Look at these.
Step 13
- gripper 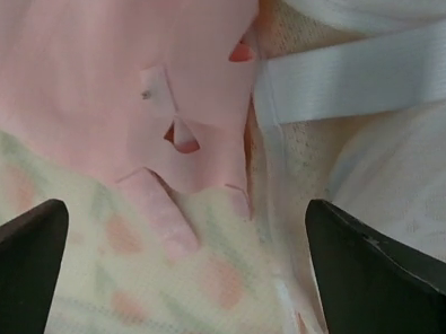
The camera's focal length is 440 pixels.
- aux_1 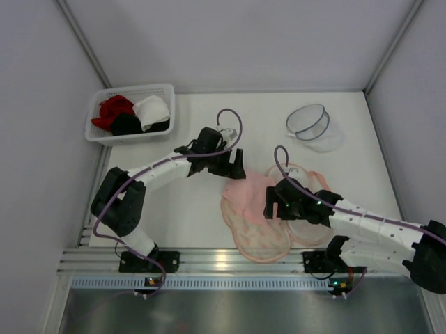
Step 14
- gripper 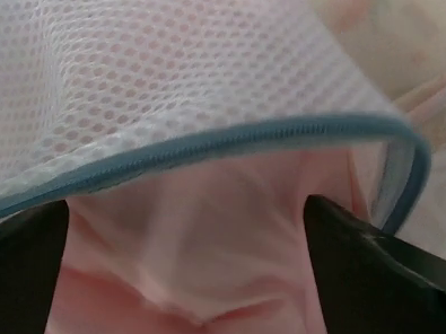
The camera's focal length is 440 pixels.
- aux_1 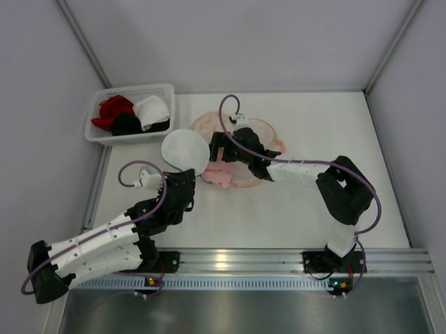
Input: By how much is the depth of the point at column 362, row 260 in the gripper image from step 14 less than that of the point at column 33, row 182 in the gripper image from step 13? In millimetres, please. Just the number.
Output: 122
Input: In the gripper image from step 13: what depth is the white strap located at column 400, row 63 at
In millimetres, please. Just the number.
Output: 163
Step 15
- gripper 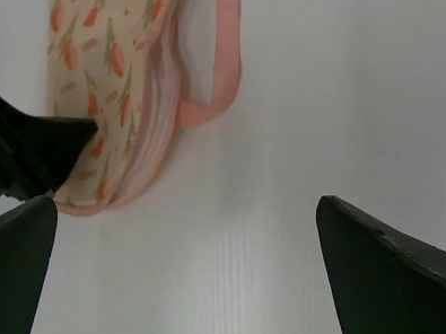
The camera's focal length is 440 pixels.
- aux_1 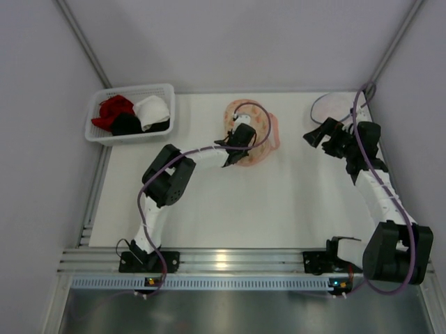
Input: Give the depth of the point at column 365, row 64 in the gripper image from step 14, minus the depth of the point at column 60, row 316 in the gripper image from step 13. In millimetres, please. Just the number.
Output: -38
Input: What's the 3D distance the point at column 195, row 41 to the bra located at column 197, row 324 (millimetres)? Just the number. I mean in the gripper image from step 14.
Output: 116
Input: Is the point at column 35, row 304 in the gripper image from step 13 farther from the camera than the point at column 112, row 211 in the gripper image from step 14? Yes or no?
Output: No.
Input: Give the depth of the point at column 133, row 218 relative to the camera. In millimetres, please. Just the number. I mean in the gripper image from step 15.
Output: 385
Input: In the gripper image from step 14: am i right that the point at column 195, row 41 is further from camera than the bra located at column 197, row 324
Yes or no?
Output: No.
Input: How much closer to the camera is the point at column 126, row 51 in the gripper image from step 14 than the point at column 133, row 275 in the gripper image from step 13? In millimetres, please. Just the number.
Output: 123
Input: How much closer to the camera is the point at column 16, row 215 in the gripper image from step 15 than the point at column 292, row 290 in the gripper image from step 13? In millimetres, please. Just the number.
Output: 96
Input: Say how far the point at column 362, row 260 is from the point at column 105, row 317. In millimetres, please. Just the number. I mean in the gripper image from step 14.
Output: 107
